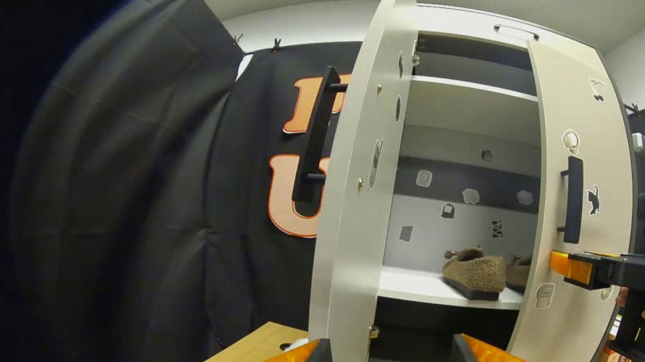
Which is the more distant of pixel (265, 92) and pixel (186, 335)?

pixel (265, 92)

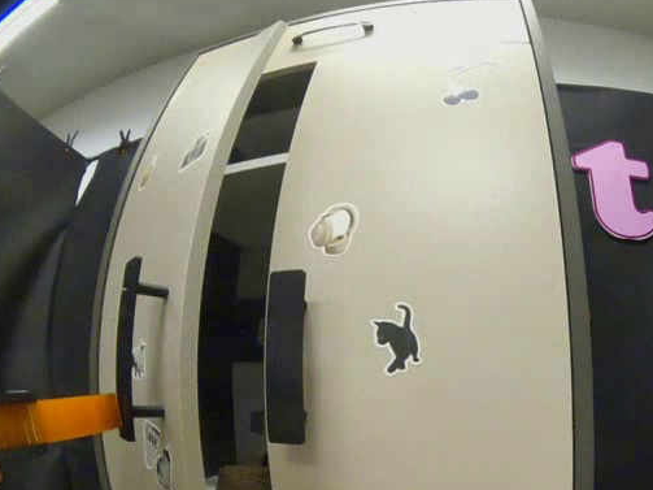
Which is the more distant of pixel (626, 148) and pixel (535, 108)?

pixel (626, 148)

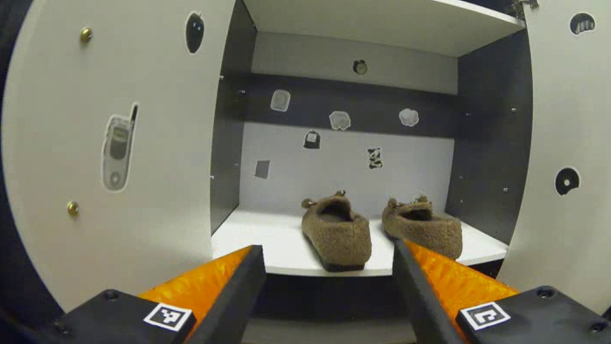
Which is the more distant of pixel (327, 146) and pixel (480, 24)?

pixel (327, 146)

